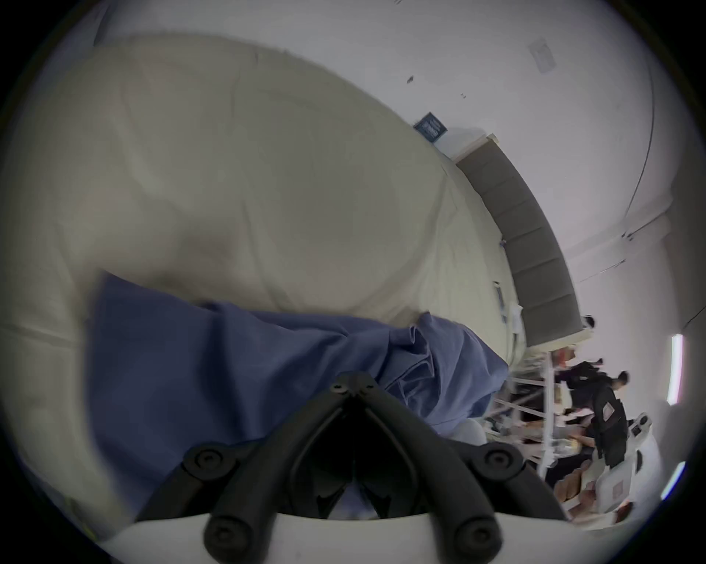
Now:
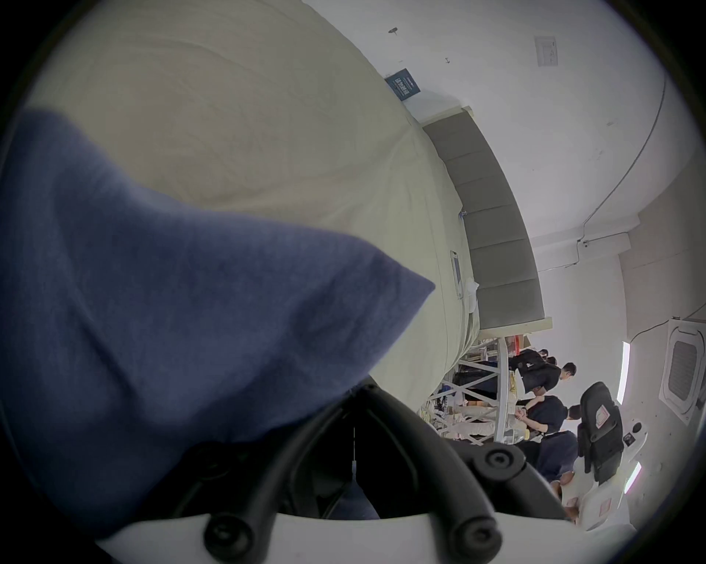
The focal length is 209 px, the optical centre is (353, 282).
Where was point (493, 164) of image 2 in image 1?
[523, 189]
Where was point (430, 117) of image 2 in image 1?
[460, 151]
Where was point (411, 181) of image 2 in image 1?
[458, 235]
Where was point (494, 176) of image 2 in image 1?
[526, 201]
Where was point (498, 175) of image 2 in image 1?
[529, 200]
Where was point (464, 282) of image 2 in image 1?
[508, 306]
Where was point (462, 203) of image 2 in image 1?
[501, 233]
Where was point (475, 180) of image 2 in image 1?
[510, 208]
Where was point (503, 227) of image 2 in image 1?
[539, 250]
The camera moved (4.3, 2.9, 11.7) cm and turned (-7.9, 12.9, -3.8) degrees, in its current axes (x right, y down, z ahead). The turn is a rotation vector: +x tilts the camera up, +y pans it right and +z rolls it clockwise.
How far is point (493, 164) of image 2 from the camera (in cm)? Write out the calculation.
Same point in image 1: (523, 189)
Lens distortion: too large to triangulate
Depth by eye ~ 71.1 cm
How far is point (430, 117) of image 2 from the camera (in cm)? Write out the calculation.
Same point in image 1: (460, 151)
Lens distortion: too large to triangulate
Depth by eye ~ 93.1 cm
